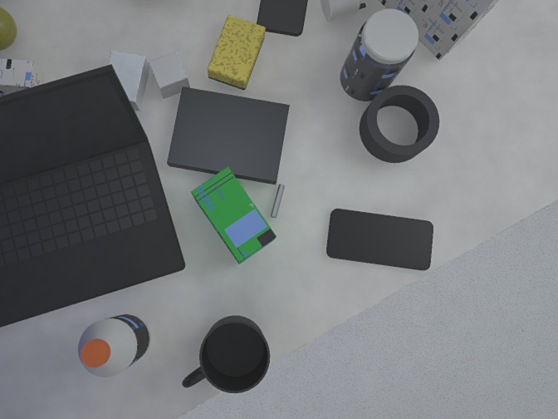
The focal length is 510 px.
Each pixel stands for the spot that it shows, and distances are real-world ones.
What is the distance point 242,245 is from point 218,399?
3.106ft

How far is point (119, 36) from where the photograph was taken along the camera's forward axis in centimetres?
78.4

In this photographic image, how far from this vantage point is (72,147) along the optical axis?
0.697 meters

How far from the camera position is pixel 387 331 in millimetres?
1539

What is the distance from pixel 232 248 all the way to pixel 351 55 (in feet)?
1.027

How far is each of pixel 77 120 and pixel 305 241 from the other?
35.9 centimetres

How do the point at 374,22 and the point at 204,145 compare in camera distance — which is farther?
the point at 204,145

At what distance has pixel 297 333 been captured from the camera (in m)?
0.740

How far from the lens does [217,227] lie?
0.680 m

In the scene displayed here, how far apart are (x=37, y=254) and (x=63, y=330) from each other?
0.115 m

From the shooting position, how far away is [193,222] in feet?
2.465

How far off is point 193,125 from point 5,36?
0.307 metres

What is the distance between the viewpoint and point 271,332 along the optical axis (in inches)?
29.03

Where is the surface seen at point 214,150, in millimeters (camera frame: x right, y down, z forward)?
(-95, -86, 746)

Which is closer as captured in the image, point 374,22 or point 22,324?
point 374,22

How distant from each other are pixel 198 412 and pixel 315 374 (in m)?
0.357

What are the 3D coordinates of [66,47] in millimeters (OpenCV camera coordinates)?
(-332, -252, 775)

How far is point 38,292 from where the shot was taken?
70.7 cm

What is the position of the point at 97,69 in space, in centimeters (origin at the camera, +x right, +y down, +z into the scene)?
(-21.0, -16.2, 57.8)

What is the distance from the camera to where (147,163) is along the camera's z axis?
2.450 feet
